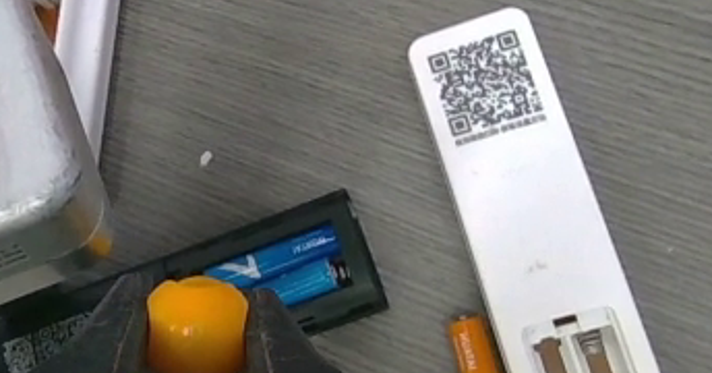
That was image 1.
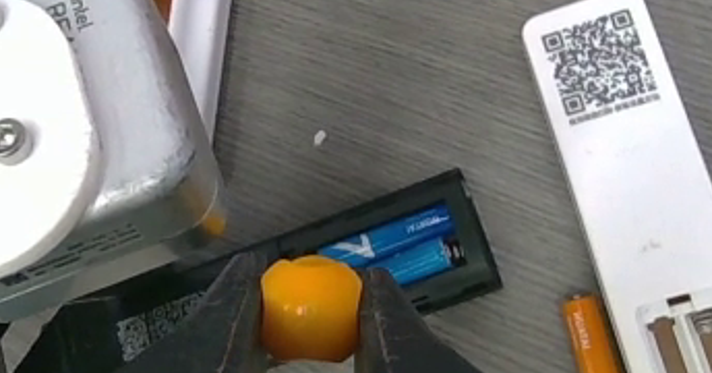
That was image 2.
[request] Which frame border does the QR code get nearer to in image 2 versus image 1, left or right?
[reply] right
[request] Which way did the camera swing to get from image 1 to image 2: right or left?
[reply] left
